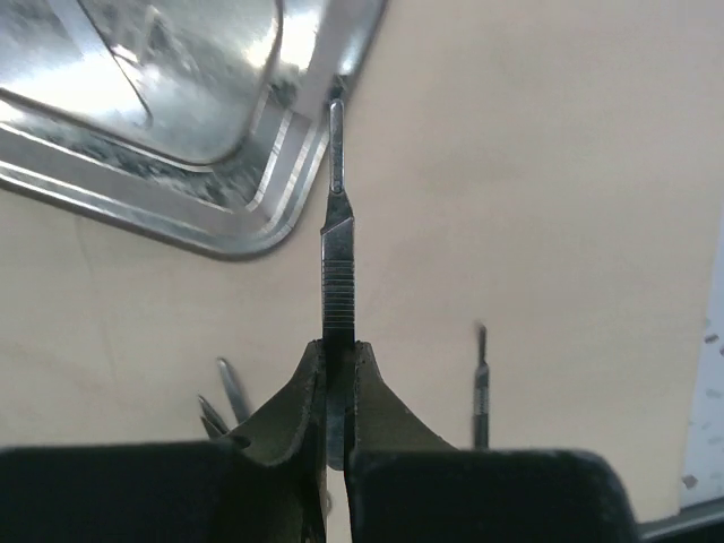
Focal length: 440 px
Question: please estimate depth for the ribbed steel handle at pixel 337,266
Use m.
Answer: ~0.14 metres

Question: How much distance separates the camera from the shiny rectangular steel tray at pixel 171,221? Use m.
Answer: ~0.21 metres

Question: Which is further into the scene, the point at 147,71 or the point at 229,293?
Answer: the point at 229,293

Question: What's the range from the camera to the point at 214,410? Use m.
Answer: ~0.25 metres

